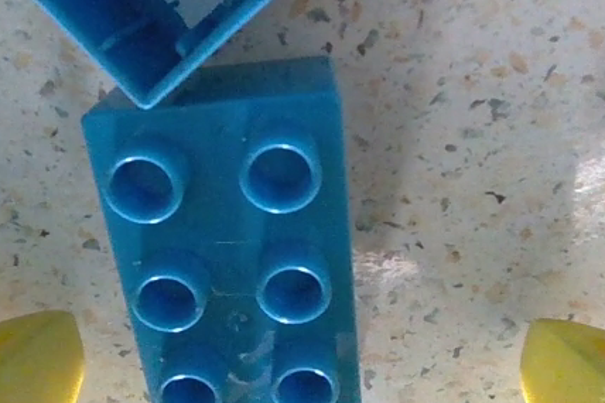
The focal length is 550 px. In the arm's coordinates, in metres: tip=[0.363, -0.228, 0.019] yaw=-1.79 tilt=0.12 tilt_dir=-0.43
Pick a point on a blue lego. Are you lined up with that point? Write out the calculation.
Blue lego: at (229, 273)
Going straight down, the gripper lands at: (300, 345)
Error right in the picture ≈ -0.009 m
Error up in the picture ≈ 0.024 m
Picture right, in the arm's axes = (cos(yaw), sin(yaw)) = (cos(-1.79), sin(-1.79)) = (-0.217, -0.976)
Picture up, in the arm's axes = (-sin(yaw), cos(yaw)) = (0.976, -0.217)
Move = error right × picture right + error up × picture up = -0.009 × (-0.217, -0.976) + 0.024 × (0.976, -0.217) = (0.025, 0.004) m
Target = tip + move = (0.363, -0.228) + (0.025, 0.004) = (0.388, -0.224) m
Distance to move = √(0.025² + 0.004²) = 0.025 m
Lined up (within 0.02 m)? 0.025 ≥ 0.02, so no
